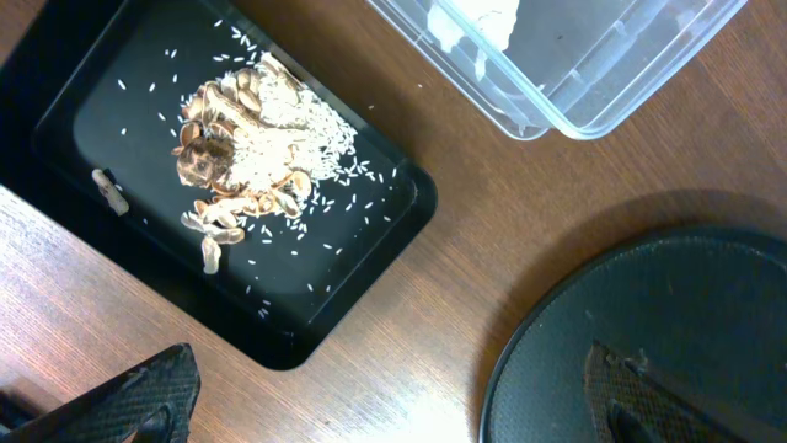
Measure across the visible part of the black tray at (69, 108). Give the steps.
Actual span ~ 19.0 cm
Opposite edges: (128, 269), (281, 50)
Apparent span = sqrt((281 - 128)**2 + (269 - 50)**2) = 267 px
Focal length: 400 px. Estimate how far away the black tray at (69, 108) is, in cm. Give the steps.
Distance = focal length * actual span / apparent span = 400 * 19.0 / 267 = 28.5 cm
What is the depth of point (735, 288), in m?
0.358
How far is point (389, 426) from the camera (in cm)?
36.2
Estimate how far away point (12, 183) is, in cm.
26.3
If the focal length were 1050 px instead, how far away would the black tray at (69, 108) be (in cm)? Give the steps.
Distance = focal length * actual span / apparent span = 1050 * 19.0 / 267 = 74.7 cm
